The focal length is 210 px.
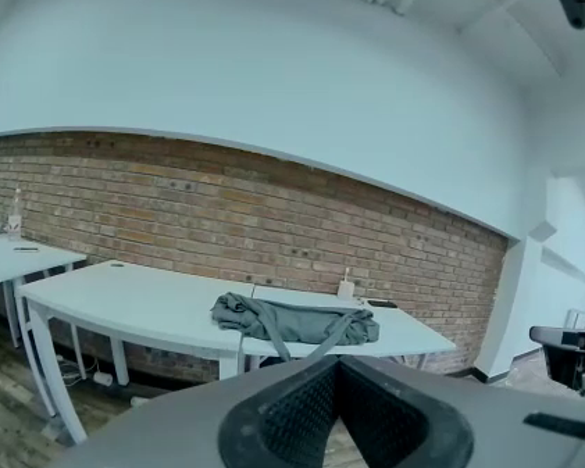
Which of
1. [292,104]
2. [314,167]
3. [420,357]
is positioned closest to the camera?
[420,357]

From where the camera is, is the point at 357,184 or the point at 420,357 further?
the point at 357,184

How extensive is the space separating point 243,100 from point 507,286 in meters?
2.442

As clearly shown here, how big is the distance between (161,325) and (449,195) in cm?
152.9

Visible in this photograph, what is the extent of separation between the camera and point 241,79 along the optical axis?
3.066 ft

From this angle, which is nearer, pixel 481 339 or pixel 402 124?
pixel 402 124

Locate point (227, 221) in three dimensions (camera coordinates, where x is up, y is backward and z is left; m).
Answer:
(0.066, -1.084, 0.336)

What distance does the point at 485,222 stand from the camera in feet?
3.682

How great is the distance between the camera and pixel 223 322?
57.0 cm

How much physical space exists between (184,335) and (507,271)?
2367mm

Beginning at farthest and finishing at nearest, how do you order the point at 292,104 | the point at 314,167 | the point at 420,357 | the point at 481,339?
the point at 481,339, the point at 314,167, the point at 292,104, the point at 420,357

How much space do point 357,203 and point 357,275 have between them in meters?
0.426

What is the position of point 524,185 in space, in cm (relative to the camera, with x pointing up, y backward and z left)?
(51.6, -117.3, -203.7)

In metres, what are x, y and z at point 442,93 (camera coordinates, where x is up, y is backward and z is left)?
(0.986, -1.050, -0.948)

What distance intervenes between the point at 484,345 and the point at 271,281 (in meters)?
2.086

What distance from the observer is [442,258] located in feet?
4.058

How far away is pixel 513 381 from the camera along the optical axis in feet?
3.590

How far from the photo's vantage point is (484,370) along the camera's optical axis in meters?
1.213

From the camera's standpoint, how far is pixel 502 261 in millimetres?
1325

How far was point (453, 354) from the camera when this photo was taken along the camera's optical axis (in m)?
1.287

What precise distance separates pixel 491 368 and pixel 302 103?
2595 millimetres

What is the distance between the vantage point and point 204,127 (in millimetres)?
927
